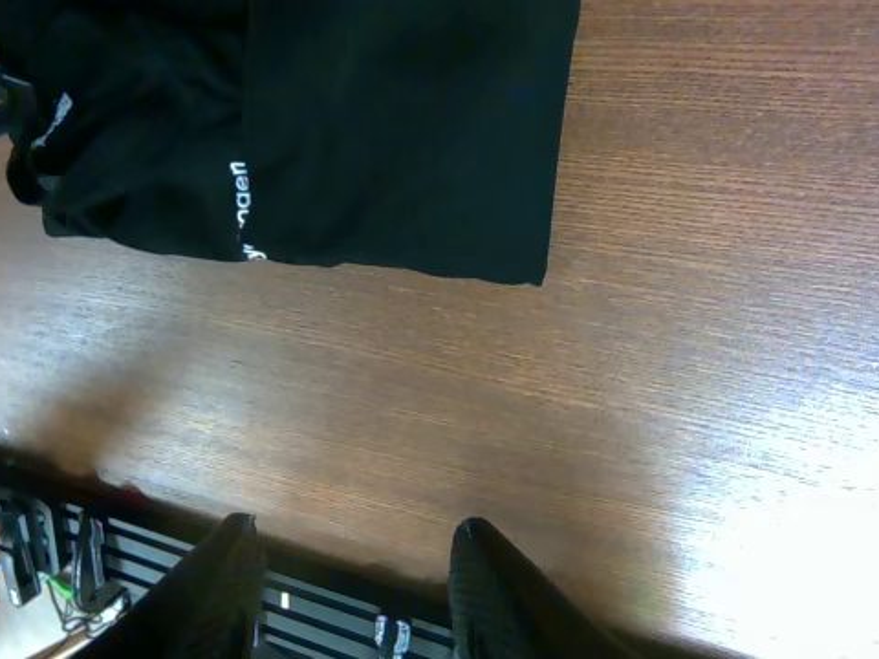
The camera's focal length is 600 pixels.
[INFO] range to the garment @ (292, 130) from gripper tips: 9.5 inches.
